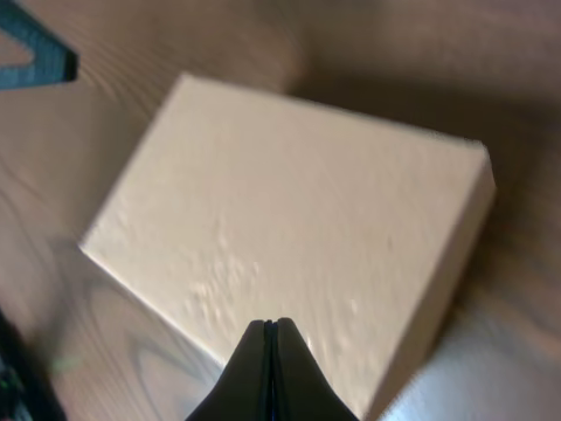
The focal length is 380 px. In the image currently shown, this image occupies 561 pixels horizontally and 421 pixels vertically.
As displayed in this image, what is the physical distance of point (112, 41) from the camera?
0.477m

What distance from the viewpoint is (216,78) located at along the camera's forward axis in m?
0.374

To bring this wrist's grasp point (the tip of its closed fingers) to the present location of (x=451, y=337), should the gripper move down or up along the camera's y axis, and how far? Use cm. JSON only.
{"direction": "down", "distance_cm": 4.7}

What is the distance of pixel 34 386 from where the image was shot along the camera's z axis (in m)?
0.497

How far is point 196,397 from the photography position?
354 mm

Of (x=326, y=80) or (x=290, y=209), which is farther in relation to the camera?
(x=326, y=80)

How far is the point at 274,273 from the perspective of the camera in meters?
0.200

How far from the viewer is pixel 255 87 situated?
348 mm

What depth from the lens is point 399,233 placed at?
0.566 feet

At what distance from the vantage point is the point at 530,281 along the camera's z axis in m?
0.226

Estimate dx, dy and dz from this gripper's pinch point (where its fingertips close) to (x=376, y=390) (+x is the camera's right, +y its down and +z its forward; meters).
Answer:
(0.045, 0.045, 0.073)

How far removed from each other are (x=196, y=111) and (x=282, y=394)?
21.2 cm

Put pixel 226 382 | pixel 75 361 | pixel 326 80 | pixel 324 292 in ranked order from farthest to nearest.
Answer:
pixel 75 361
pixel 326 80
pixel 324 292
pixel 226 382

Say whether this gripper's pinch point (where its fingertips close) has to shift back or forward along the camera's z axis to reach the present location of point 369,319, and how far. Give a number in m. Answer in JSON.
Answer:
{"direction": "forward", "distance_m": 0.078}

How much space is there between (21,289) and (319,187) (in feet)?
1.815

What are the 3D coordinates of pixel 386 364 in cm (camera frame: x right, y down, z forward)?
(4.6, 6.7, 16.7)

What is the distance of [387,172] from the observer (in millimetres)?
179

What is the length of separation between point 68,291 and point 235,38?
37.7 cm

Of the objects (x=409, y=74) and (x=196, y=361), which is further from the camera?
(x=196, y=361)

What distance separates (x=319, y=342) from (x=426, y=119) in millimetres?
172

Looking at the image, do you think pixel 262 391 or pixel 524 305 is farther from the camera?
pixel 524 305

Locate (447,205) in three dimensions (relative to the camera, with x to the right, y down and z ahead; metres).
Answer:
(0.072, -0.002, 0.165)

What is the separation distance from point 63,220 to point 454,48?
0.494 m

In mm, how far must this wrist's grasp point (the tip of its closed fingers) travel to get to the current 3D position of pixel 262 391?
29

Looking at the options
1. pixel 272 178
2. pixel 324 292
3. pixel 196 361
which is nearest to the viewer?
pixel 324 292

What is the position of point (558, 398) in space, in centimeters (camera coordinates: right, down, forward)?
(15.6, 10.6, 21.5)

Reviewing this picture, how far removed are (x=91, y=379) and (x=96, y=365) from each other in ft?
0.066
